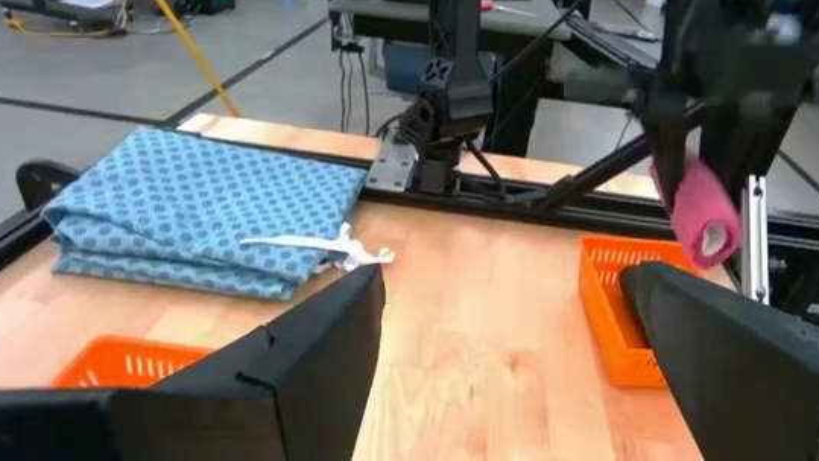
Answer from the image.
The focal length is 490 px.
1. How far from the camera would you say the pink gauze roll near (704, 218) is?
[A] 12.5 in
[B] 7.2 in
[A]
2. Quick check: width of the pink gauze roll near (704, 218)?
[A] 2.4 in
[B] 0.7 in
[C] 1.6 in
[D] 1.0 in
[C]
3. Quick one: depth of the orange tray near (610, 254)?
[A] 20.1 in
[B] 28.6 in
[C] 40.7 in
[A]
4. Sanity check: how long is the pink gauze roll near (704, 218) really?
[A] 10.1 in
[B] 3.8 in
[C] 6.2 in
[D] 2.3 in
[D]
